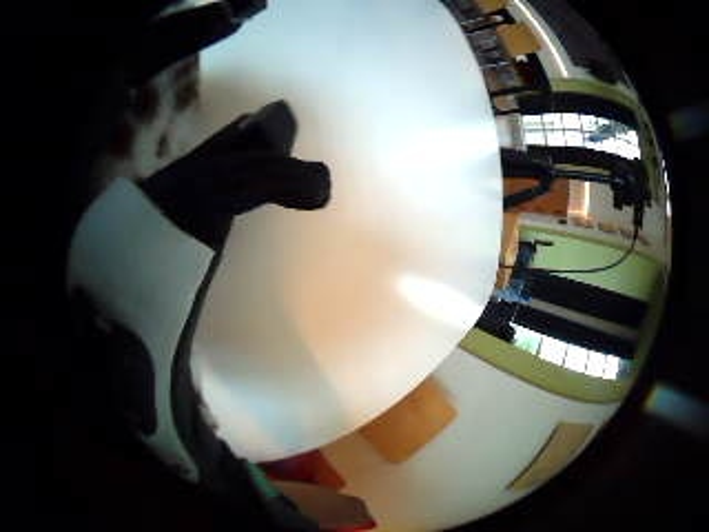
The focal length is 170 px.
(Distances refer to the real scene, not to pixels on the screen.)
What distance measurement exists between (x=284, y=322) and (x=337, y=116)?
0.394 ft

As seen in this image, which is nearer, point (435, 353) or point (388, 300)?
point (388, 300)

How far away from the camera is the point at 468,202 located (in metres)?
0.149

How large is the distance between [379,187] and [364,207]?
0.65 inches

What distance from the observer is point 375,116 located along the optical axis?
84 mm

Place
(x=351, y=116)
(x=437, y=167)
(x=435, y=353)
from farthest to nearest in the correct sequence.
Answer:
1. (x=435, y=353)
2. (x=437, y=167)
3. (x=351, y=116)

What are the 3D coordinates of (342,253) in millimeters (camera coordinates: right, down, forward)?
(-10, -1, 94)

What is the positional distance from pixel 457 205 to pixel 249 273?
169 millimetres

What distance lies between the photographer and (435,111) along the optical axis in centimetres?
10.4

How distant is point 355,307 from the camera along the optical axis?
109 millimetres

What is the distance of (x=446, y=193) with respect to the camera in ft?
0.415

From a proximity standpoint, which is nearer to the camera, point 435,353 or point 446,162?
point 446,162

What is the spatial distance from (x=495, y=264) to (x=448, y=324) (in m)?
0.143

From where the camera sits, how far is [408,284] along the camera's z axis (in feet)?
0.422

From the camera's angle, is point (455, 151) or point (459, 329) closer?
point (455, 151)

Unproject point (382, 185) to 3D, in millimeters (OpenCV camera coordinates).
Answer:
(14, -43, 97)

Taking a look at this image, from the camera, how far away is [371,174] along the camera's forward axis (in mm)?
92

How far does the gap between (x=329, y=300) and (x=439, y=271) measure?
0.349 feet

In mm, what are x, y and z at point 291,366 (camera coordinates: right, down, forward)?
(-46, 74, 94)

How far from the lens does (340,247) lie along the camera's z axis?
0.094 metres

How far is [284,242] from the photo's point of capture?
7.8 cm

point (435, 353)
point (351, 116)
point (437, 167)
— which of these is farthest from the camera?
point (435, 353)

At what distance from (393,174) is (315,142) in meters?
0.051
